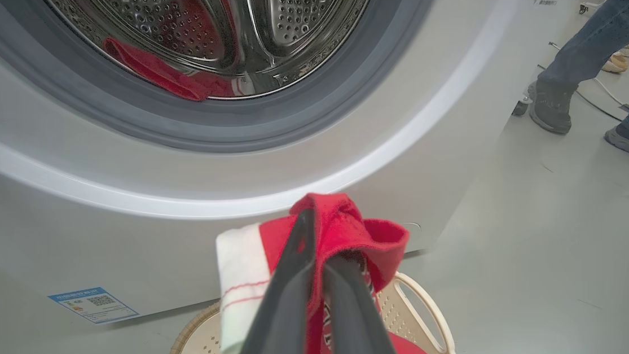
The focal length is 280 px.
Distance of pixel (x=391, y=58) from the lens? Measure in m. 0.23 m
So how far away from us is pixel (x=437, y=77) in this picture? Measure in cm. 25 cm
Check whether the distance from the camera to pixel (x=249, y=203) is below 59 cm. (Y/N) Y
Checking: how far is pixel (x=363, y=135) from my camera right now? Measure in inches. 11 in
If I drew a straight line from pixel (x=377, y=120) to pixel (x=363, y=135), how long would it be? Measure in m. 0.02 m
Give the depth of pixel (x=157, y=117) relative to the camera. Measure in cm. 23 cm
